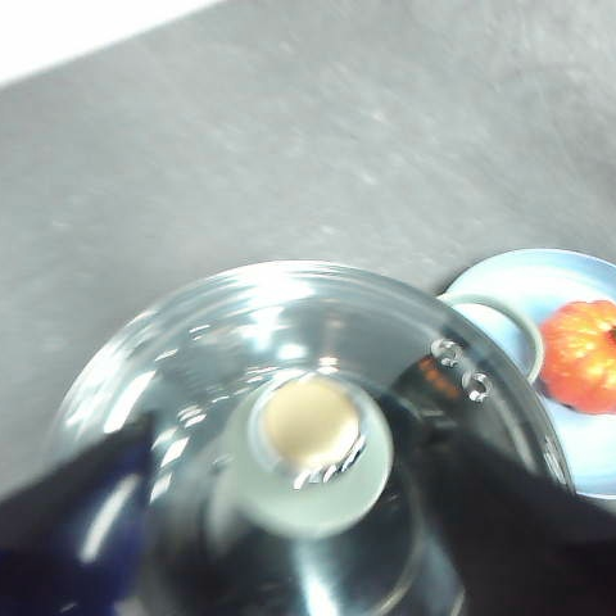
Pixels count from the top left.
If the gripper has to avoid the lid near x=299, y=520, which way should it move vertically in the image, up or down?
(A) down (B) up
B
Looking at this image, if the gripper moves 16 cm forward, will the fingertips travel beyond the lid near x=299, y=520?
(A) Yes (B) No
A
